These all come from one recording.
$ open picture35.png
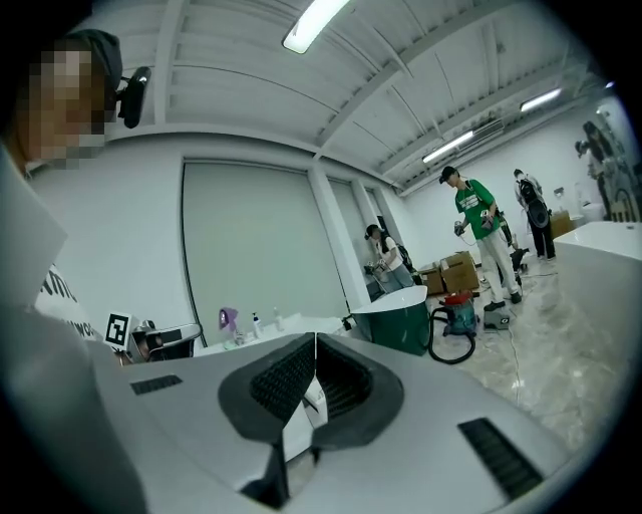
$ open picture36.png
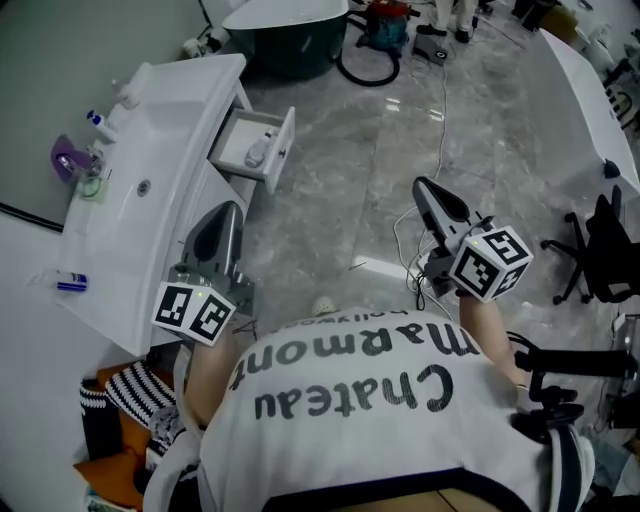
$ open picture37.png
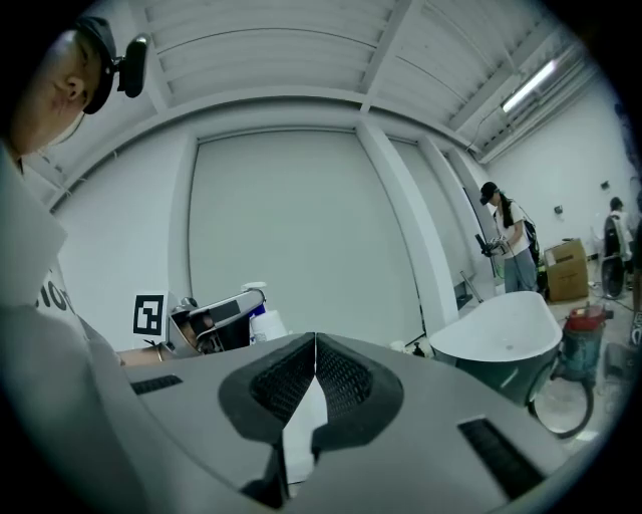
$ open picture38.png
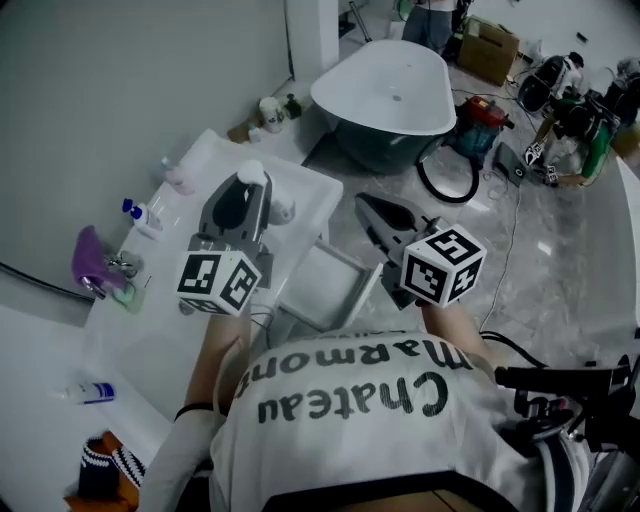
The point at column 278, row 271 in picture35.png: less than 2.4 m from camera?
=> Yep
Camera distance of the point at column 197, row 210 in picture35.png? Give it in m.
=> 1.10 m
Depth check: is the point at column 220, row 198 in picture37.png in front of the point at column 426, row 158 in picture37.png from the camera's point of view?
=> Yep
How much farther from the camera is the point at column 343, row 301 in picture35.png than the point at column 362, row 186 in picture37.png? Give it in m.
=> 0.64 m
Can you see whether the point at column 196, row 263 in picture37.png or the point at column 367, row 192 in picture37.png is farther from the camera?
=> The point at column 367, row 192 in picture37.png
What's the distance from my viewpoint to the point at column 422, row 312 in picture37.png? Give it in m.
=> 1.02 m
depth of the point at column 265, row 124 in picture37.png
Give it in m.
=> 1.05 m
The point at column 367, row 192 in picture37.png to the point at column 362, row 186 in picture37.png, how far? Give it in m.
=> 0.07 m
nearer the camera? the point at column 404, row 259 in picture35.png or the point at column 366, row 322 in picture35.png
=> The point at column 366, row 322 in picture35.png
